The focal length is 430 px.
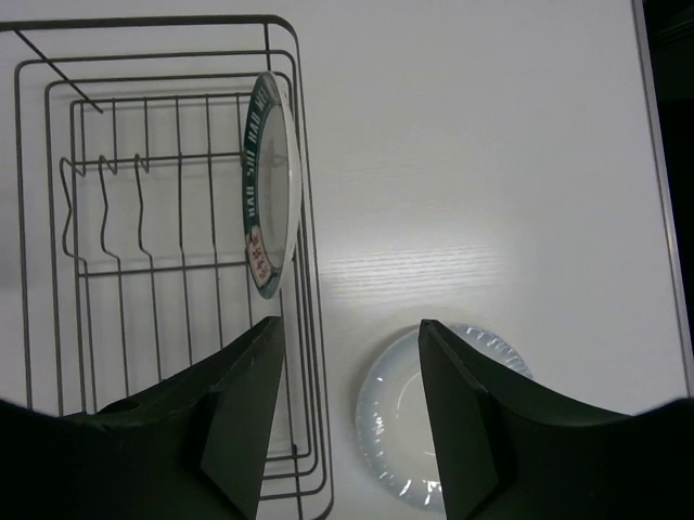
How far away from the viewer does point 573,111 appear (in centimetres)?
47.3

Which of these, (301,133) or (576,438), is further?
(301,133)

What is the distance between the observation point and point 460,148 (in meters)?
0.46

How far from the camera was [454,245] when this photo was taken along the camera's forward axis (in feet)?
1.49

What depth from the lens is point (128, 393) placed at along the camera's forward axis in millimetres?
417

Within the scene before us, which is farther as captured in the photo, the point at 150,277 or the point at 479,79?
the point at 479,79

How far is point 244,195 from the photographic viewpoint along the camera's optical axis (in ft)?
1.39

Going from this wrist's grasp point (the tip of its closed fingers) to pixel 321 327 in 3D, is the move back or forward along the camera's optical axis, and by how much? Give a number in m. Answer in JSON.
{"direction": "forward", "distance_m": 0.288}

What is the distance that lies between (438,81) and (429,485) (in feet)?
1.40

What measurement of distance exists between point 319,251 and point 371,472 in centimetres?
23.3

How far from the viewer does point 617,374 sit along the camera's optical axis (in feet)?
1.51

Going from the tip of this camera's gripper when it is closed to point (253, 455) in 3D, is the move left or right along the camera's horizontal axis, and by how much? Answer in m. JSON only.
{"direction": "left", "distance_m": 0.023}

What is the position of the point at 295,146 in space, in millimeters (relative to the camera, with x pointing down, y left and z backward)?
(-78, 39, -279)

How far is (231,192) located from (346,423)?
10.37 inches

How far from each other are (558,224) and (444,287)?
5.79 inches

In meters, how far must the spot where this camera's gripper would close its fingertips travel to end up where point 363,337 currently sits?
0.30

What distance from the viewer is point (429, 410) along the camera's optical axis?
12.8 cm

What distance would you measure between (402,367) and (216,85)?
347 millimetres

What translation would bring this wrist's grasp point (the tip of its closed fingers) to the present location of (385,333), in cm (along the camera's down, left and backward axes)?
(4.9, -3.4, -29.3)

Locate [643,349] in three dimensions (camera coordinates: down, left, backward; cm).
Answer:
(9.3, -31.9, -46.6)

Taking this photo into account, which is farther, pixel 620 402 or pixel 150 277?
pixel 620 402

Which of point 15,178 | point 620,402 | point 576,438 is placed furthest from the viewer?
point 620,402

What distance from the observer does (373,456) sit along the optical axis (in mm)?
434

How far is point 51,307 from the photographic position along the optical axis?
1.369ft

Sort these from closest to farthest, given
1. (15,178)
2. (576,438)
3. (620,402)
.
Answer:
1. (576,438)
2. (15,178)
3. (620,402)

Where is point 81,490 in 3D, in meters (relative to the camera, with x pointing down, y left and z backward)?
(0.024, 0.030, -0.046)

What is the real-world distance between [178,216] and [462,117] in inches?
12.46
